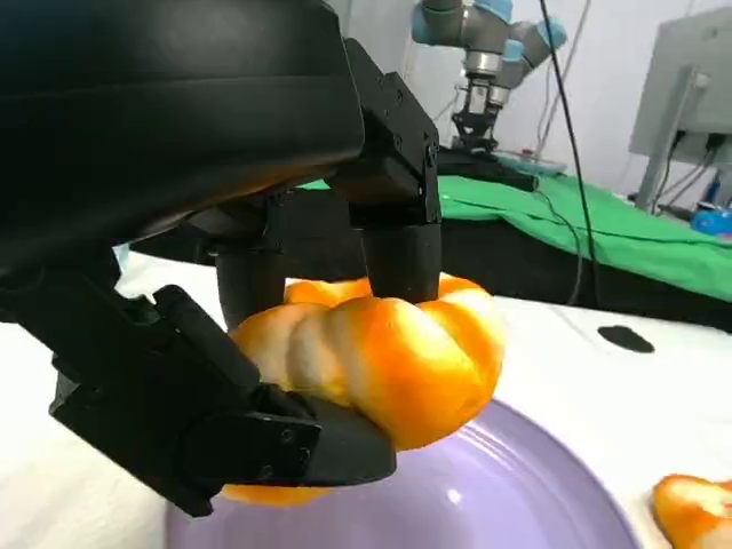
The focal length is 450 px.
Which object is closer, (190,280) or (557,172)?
(190,280)

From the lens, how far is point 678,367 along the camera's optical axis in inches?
16.91

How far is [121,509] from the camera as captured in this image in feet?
0.621

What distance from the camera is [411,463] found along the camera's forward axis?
0.241 m

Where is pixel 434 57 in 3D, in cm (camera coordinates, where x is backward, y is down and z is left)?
(-147.8, -72.4, -20.5)

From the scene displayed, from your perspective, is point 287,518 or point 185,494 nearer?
point 185,494

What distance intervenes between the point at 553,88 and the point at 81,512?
1630 millimetres

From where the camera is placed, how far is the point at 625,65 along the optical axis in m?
1.475

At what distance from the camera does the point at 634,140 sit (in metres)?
1.153

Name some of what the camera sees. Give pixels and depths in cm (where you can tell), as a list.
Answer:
- roll (383,356)
- plate (515,503): 22.3 cm

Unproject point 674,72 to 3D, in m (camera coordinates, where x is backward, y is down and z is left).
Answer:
(-1.023, -0.470, -0.695)

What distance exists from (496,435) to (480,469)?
1.01 inches

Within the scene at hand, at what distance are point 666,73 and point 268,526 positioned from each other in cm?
127.2

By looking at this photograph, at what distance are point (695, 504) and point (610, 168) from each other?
5.214 ft

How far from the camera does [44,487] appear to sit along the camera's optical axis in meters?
0.192

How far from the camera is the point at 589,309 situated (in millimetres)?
545

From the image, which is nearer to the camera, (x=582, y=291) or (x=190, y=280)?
(x=190, y=280)

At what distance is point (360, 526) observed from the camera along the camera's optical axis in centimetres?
19.9
